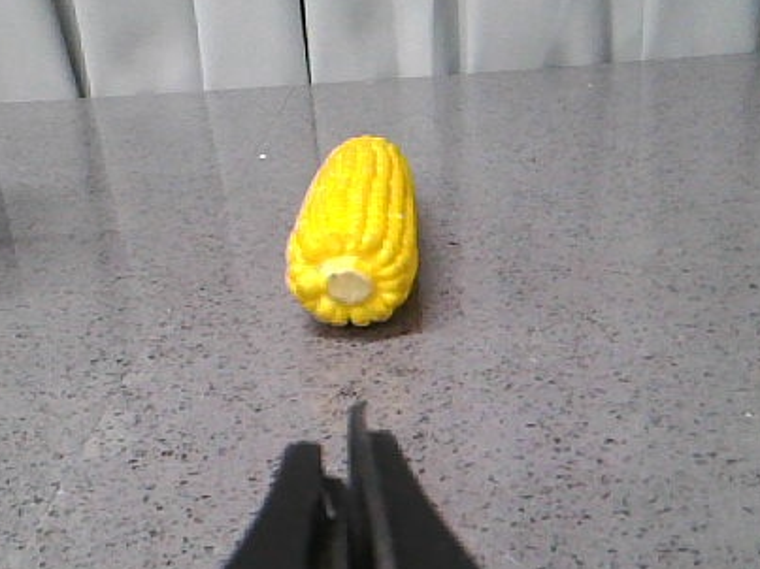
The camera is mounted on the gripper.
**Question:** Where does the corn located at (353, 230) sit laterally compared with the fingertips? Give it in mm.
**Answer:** 6mm to the right, more or less.

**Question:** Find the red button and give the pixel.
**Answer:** I'd need a view that shows the red button, and this one doesn't.

